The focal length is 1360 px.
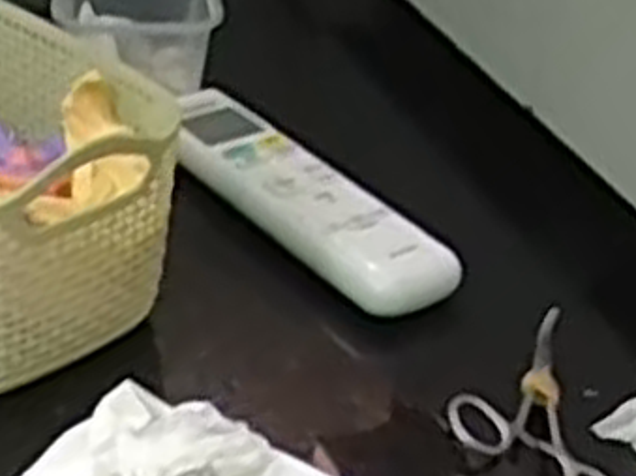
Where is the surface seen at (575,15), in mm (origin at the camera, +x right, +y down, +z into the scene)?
(111, -96, 611)

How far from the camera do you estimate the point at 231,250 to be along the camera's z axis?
23.00 inches

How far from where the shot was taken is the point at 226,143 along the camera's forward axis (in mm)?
618

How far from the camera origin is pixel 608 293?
59.7 cm

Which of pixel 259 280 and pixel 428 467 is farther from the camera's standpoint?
pixel 259 280

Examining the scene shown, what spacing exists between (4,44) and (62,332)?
0.136 m

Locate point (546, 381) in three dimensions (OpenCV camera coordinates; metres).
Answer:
(0.083, 0.053, 0.502)

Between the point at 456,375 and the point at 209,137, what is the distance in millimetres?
194

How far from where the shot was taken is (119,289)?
0.465 metres

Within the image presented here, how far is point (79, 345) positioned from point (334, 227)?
0.464 ft

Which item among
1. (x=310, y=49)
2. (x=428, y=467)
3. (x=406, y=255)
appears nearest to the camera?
(x=428, y=467)

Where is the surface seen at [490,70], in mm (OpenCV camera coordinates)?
(83, -80, 676)

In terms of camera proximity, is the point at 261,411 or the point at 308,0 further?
the point at 308,0

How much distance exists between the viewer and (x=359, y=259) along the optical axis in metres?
0.551

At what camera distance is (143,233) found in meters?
0.462

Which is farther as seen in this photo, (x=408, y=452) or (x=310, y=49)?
(x=310, y=49)

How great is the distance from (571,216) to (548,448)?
0.573 feet

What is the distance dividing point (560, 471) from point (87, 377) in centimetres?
16.6

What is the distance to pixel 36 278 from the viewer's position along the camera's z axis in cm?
42.9

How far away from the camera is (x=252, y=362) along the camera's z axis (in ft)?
1.583

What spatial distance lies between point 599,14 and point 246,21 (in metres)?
0.329

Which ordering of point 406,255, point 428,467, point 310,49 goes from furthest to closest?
point 310,49 → point 406,255 → point 428,467

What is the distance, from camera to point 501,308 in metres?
0.564
